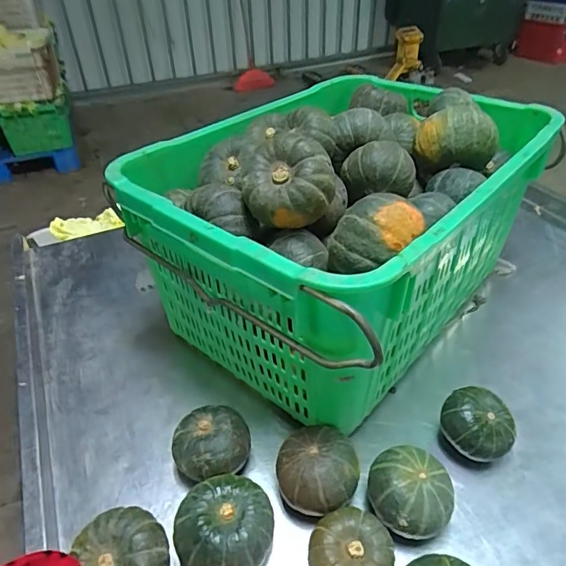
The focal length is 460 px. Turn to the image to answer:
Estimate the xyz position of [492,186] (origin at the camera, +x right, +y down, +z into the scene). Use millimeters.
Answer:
(247, -114, 541)

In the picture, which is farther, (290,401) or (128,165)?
(128,165)

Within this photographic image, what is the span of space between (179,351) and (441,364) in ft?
1.397

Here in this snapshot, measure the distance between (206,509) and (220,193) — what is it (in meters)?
0.354

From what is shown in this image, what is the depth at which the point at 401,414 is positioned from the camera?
0.647m

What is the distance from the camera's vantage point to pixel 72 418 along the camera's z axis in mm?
661

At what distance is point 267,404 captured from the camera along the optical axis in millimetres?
656

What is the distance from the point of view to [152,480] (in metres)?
0.577

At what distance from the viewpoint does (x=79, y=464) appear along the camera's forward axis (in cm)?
59.7

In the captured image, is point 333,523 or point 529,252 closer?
point 333,523

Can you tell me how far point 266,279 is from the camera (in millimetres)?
435

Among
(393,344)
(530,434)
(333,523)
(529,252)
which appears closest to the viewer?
(333,523)

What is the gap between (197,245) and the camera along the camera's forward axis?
1.634 feet

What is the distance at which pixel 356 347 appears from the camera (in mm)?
460

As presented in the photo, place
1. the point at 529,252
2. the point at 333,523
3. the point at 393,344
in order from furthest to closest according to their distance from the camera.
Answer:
1. the point at 529,252
2. the point at 393,344
3. the point at 333,523

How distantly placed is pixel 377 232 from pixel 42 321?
26.45 inches

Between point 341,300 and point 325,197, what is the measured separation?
0.147 m

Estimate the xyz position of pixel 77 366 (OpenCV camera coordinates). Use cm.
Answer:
(-32.8, 13.3, 73.4)

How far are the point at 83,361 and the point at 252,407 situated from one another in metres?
0.296

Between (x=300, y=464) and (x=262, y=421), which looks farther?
(x=262, y=421)

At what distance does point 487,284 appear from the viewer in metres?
0.880

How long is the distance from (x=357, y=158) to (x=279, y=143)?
165 millimetres

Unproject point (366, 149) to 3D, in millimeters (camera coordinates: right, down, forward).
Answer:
(115, -184, 634)
